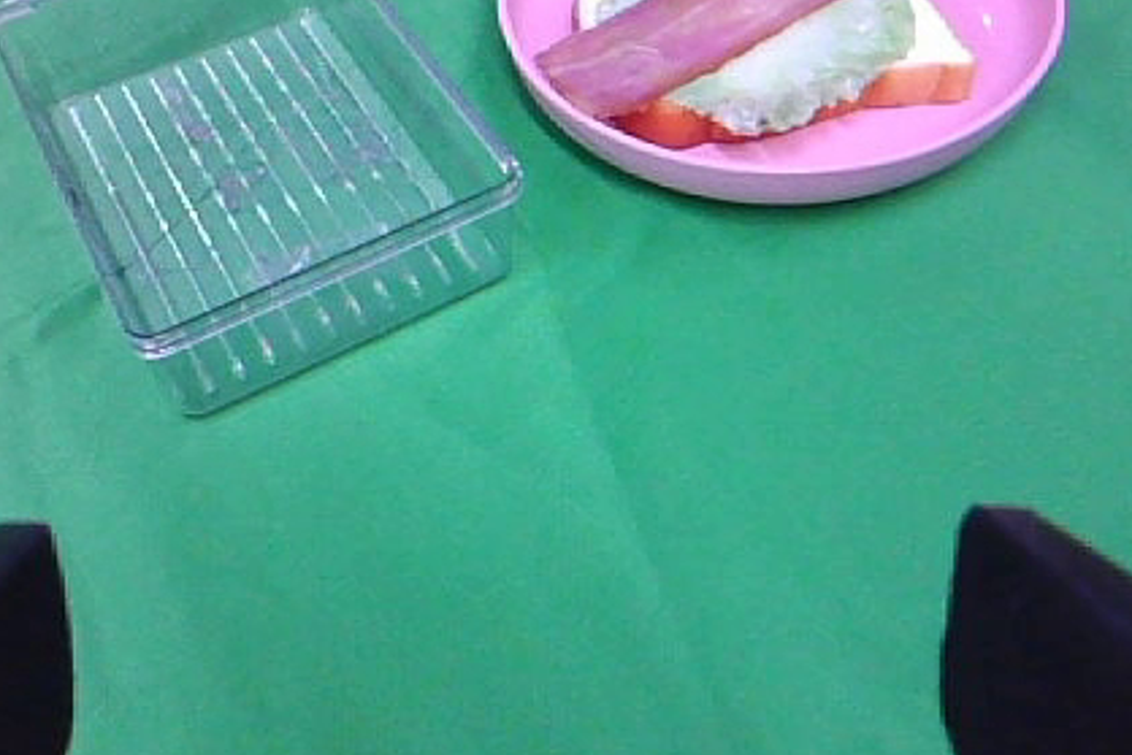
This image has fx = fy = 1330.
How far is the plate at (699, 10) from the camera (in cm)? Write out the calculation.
True size ≈ 20.8 cm
Edges: (499, 10), (1065, 10)
Apparent size = 1065 − 499 = 566 px
Depth = focal length × true size / apparent size = 1330 × 20.8 / 566 = 48.9 cm
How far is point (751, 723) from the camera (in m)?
0.360
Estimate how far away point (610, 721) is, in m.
0.362
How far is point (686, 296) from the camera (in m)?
0.455
